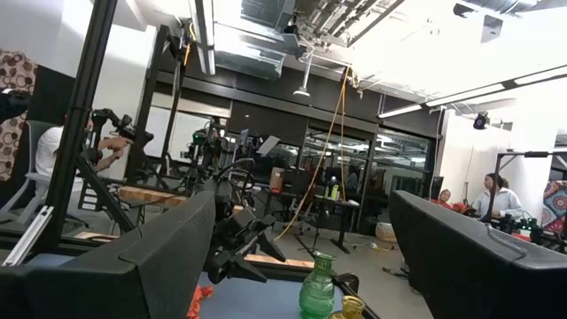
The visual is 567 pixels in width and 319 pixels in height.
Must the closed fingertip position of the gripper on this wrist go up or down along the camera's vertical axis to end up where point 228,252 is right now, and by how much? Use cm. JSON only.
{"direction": "down", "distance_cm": 16.7}

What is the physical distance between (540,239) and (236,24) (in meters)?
4.064

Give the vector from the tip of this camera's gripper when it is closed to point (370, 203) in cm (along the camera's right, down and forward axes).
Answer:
(158.0, 81.0, 501.6)

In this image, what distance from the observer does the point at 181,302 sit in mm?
79

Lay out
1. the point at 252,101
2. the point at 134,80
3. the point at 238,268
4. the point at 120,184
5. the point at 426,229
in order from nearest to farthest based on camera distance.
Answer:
the point at 426,229, the point at 238,268, the point at 120,184, the point at 134,80, the point at 252,101

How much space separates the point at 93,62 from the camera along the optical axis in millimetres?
656

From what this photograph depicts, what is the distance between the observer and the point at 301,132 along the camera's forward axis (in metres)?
4.972

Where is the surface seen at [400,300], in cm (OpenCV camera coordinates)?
(126.5, 152.6, 302.5)

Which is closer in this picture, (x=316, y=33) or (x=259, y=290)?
(x=259, y=290)

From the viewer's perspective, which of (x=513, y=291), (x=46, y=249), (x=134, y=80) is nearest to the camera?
(x=513, y=291)

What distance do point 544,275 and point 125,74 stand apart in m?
4.000

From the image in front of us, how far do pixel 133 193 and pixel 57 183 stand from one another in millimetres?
1163

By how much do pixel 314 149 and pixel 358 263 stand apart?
1.961 m

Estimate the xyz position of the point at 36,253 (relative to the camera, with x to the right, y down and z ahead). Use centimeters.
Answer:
(-54.3, 21.5, 63.1)

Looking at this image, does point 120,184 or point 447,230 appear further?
point 120,184

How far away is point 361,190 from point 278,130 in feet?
5.925

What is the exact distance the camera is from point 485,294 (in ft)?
0.213

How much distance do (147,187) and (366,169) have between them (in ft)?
13.139

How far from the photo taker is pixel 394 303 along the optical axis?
2.919 meters

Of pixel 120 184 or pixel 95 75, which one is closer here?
pixel 95 75

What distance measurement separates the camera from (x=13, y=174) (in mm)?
2740

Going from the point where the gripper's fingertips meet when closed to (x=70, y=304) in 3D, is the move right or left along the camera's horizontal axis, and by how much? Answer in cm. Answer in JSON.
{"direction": "left", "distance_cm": 4.2}

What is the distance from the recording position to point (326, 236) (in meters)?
4.927

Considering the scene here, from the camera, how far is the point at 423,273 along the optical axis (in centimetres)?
8.8

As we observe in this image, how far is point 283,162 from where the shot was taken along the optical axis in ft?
16.128

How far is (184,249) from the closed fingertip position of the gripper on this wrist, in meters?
0.048

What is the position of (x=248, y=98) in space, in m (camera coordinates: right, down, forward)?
(-0.554, -0.973, 4.832)
